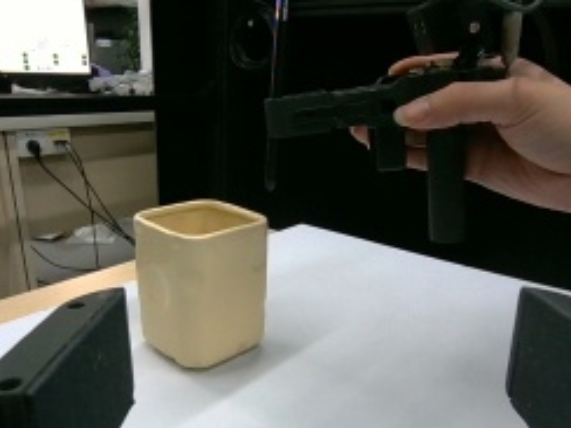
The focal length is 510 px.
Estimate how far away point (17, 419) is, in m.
0.064
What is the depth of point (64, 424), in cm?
7.2
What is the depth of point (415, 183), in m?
1.180
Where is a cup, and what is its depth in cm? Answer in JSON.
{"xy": [202, 281], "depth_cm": 35.0}
